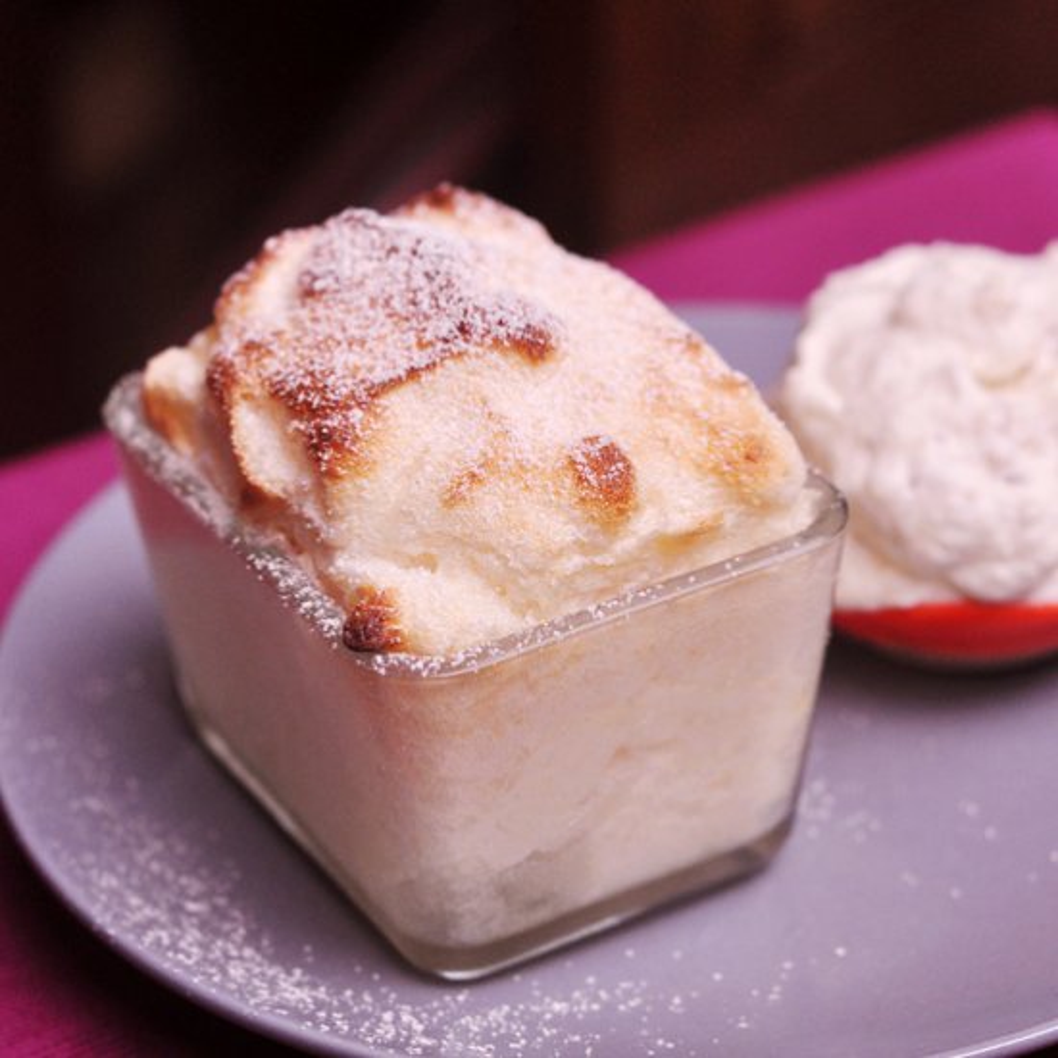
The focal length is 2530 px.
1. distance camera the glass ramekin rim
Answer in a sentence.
The camera is 0.333 meters from the glass ramekin rim.
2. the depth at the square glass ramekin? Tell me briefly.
Estimated at 0.343 meters.
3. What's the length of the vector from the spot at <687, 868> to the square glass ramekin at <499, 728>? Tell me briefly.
Looks like 0.051 meters.
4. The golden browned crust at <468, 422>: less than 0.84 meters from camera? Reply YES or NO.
YES
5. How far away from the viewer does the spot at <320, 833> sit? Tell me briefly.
Approximately 0.379 meters.
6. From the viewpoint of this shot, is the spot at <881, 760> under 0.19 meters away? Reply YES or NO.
NO
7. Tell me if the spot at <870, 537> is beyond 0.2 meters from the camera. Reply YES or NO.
YES
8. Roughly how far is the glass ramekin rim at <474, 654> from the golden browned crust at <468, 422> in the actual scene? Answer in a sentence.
That's roughly 0.035 meters.
